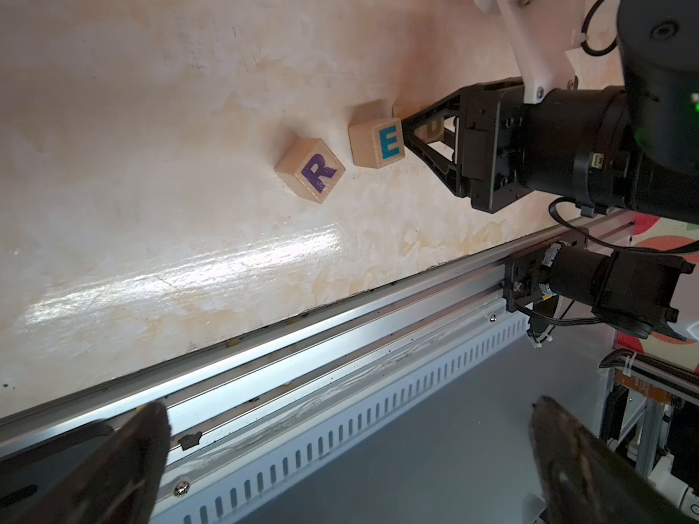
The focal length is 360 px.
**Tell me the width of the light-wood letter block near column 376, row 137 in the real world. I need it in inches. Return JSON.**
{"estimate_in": 1.5}

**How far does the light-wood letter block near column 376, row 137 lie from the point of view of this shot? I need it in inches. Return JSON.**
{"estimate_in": 9.9}

